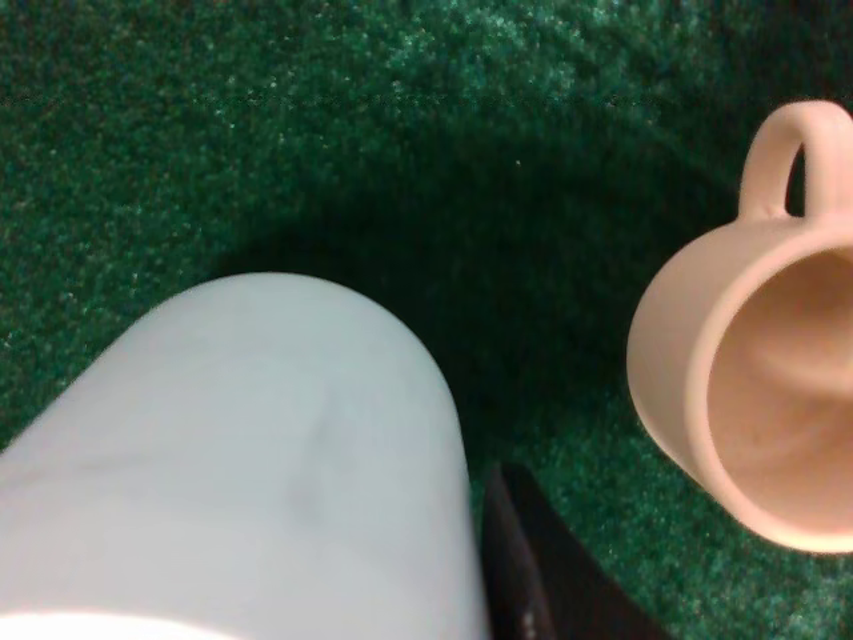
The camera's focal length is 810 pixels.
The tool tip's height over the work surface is 46 millimetres.
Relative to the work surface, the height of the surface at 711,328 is 38 millimetres.
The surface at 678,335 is 29 millimetres above the work surface.
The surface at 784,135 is 21 millimetres above the work surface.
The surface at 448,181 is 0 millimetres above the work surface.
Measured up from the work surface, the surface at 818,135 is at 31 millimetres.
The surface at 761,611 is 0 millimetres above the work surface.
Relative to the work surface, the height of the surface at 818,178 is 32 millimetres.
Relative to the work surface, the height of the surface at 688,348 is 35 millimetres.
